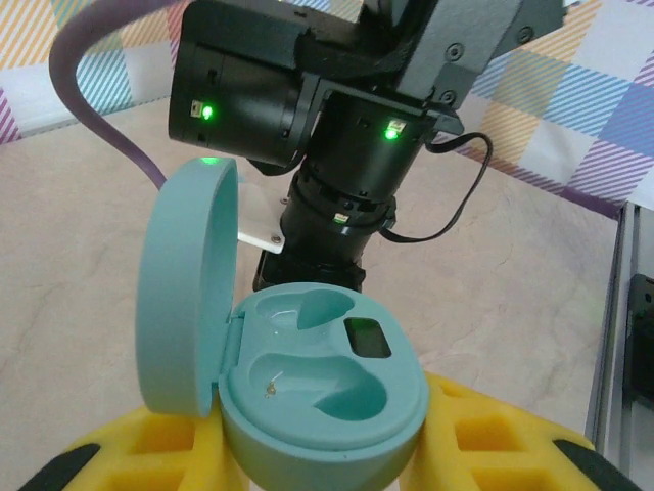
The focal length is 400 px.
Prompt: How far is the charging case at pixel x=327, y=389 from me, looking through this camera?
[A] 76 mm
[B] 161 mm
Response: [A]

Prompt: i need the depth for the surface at x=439, y=243
[A] 487 mm
[B] 103 mm
[C] 290 mm
[D] 173 mm
Response: [A]

Prompt: Can you estimate how far the surface at x=584, y=238 is from the charging case at pixel x=327, y=389?
[A] 1147 mm
[B] 589 mm
[C] 303 mm
Response: [B]

Prompt: What depth would a depth sensor at the camera report for the surface at x=48, y=88?
[A] 539 mm
[B] 115 mm
[C] 249 mm
Response: [A]

Prompt: Please report the distance between the lens and the surface at x=651, y=202.
[A] 627 mm
[B] 929 mm
[C] 286 mm
[D] 424 mm
Response: [A]

Prompt: Checking: how far is the surface at x=584, y=238 from my camera right now?
[A] 324 mm
[B] 543 mm
[C] 1524 mm
[D] 909 mm
Response: [B]

Prompt: Which object, the surface at x=475, y=98 or the surface at x=21, y=337, has more distance to the camera?
[A] the surface at x=475, y=98
[B] the surface at x=21, y=337
Response: [A]

